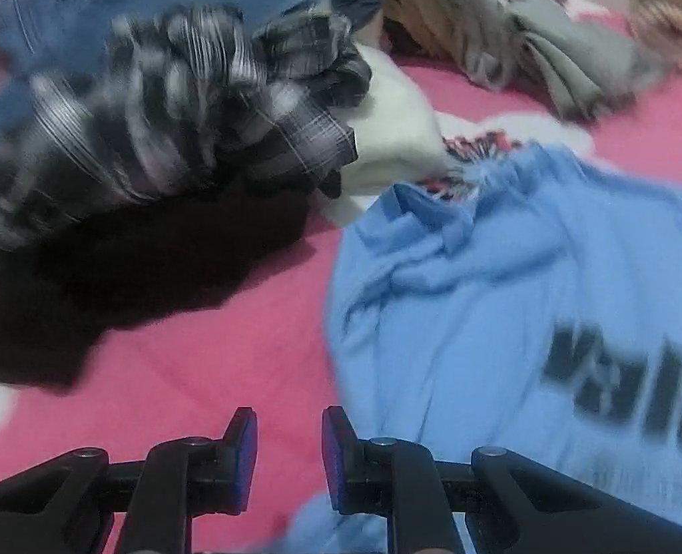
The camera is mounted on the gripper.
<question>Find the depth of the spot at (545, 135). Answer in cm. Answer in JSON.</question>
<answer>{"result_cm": 39.9}</answer>
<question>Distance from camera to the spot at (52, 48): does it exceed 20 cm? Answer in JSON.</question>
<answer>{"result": true}</answer>
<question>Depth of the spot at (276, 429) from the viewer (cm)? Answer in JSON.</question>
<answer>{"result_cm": 22.9}</answer>
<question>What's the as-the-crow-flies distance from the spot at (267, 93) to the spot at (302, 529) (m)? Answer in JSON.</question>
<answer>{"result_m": 0.236}</answer>
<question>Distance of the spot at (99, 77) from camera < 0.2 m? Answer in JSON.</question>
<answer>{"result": false}</answer>
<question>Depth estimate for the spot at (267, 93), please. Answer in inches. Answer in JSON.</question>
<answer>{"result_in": 11.1}</answer>
